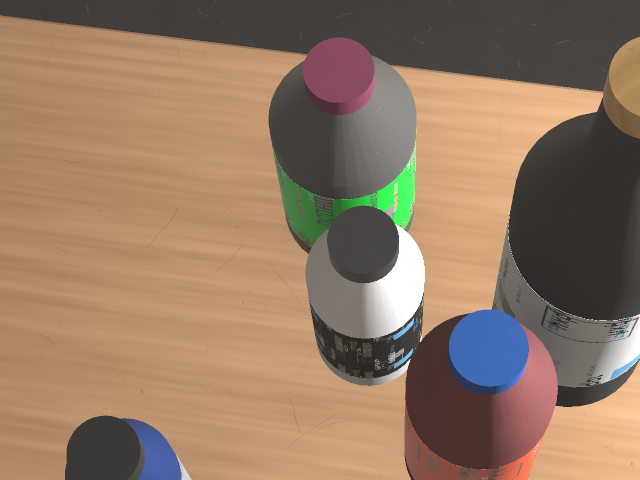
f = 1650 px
Q: How far does the surface at x=552, y=341 lie from the point of view of this shot in inches?
A: 27.9 in.
Q: Find the distance between the bottle near x=343, y=139 and the camera. Use inches.
A: It's roughly 27.9 in from the lens.
Q: How far is the surface at x=153, y=432 from where the picture was taken in inches?
A: I'd estimate 27.6 in.
Q: Kindly provide the distance between the surface at x=153, y=432 and the bottle near x=343, y=139. Use inches.
A: Best guess: 5.9 in.
Q: Okay, how far behind the surface at x=401, y=368 does the surface at x=482, y=13 sit in inches?
A: The surface at x=482, y=13 sits 33.9 in further back.
Q: What's the range from the camera to the surface at x=515, y=271 in inches?
A: It's 26.7 in away.
